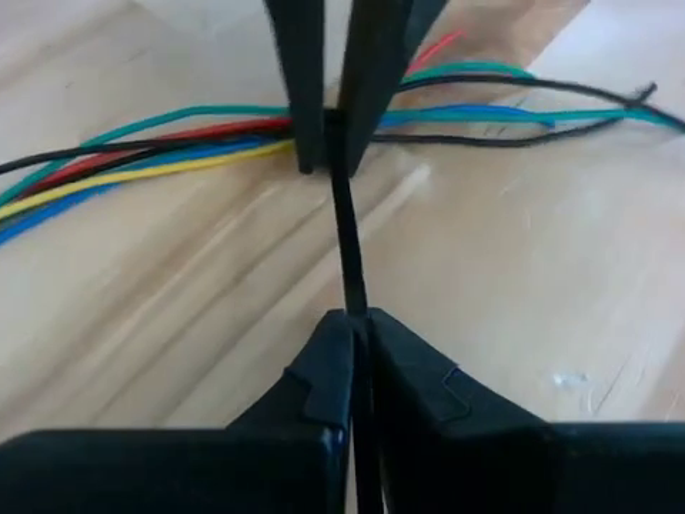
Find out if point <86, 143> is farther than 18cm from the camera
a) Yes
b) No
b) No
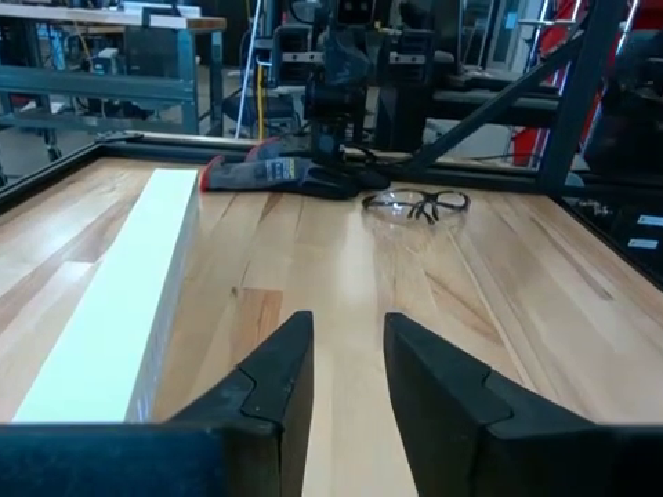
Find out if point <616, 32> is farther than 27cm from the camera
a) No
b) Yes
b) Yes
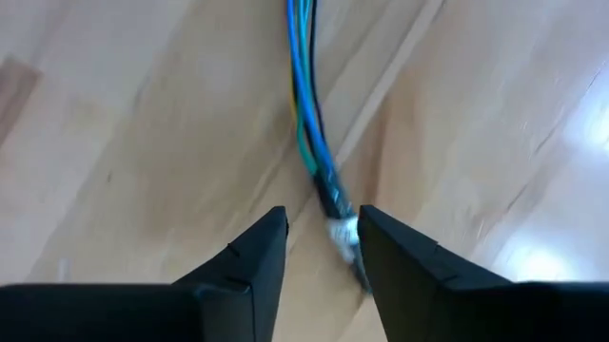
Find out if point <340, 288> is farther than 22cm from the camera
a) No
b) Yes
a) No
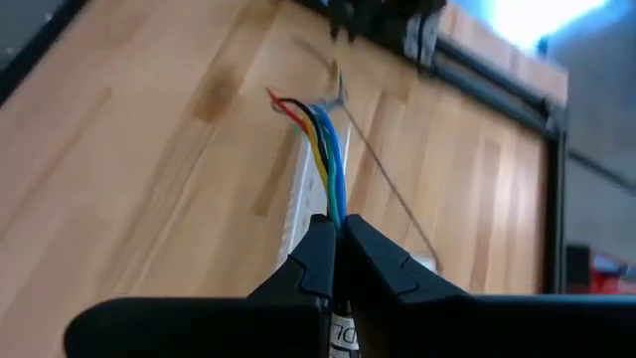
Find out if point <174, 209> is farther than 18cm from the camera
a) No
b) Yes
b) Yes
